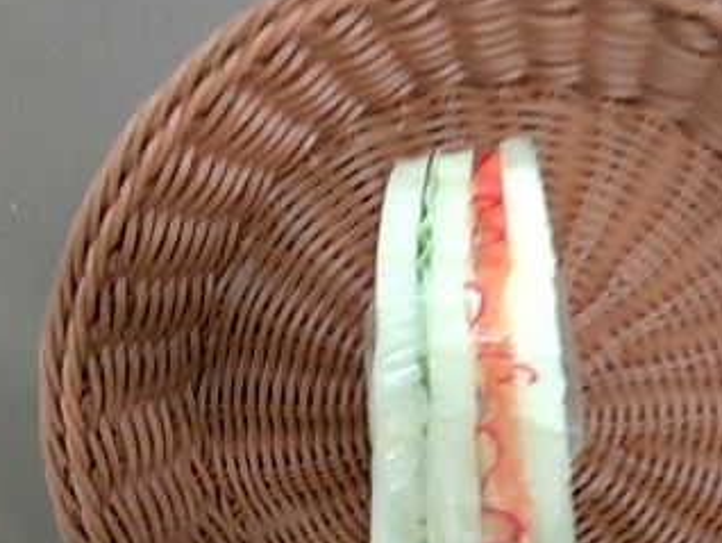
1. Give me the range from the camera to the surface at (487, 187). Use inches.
9.6 in from the camera.
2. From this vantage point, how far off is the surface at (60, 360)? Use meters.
Close to 0.279 m.
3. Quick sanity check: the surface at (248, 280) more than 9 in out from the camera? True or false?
true
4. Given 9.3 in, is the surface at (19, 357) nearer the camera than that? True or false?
false
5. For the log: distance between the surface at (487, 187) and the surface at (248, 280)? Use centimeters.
~10.3 cm
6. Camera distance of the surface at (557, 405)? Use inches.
The depth is 8.1 in.
